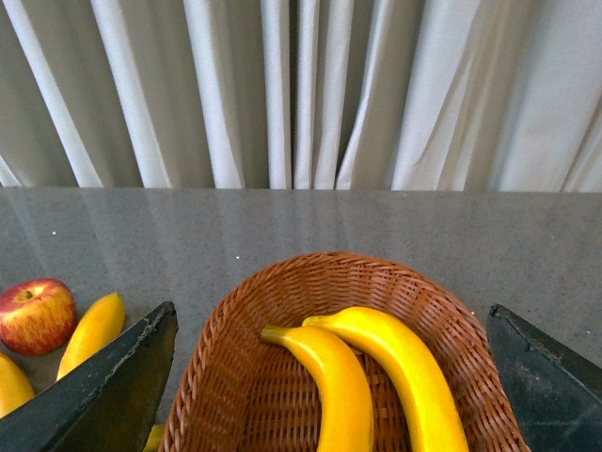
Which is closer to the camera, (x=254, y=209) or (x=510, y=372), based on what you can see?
(x=510, y=372)

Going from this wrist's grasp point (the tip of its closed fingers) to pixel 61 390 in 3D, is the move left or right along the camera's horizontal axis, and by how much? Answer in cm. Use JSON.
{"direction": "left", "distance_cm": 5.0}

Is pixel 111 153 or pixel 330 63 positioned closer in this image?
pixel 330 63

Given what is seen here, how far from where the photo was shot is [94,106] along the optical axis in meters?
0.641

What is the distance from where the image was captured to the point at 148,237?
1.805 ft

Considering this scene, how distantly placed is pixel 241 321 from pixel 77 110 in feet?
1.660

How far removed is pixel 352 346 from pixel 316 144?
37.2 cm

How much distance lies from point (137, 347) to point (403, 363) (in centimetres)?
26.4

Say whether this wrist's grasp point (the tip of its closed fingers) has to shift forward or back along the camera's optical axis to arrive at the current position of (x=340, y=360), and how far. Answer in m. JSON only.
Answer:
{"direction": "forward", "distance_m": 0.201}

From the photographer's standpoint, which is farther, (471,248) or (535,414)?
(471,248)

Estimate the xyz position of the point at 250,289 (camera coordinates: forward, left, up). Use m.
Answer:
(0.359, 0.048, -0.057)

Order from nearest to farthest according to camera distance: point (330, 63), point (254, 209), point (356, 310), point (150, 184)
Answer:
1. point (356, 310)
2. point (330, 63)
3. point (254, 209)
4. point (150, 184)

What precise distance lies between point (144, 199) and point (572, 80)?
692 millimetres

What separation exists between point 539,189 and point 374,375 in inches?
20.26

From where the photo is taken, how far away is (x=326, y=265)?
0.390 metres

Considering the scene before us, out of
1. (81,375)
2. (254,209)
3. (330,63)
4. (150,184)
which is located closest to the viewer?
(81,375)

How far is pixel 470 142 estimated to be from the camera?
609mm

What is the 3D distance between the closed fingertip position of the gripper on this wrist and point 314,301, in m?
0.299

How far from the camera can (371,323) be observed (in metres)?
0.334

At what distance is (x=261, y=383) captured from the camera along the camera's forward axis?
33.1 centimetres

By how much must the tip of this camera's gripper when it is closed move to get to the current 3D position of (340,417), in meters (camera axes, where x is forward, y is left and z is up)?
(0.159, -0.020, -0.108)

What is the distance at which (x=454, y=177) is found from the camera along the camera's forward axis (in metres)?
0.653

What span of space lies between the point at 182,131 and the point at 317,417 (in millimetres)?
535

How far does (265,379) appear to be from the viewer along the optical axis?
1.092 ft

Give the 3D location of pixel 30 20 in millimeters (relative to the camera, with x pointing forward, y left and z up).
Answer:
(528, 384, 298)

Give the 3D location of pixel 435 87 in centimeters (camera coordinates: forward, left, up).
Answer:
(53.7, -19.3, 20.6)

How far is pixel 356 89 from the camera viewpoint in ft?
1.882
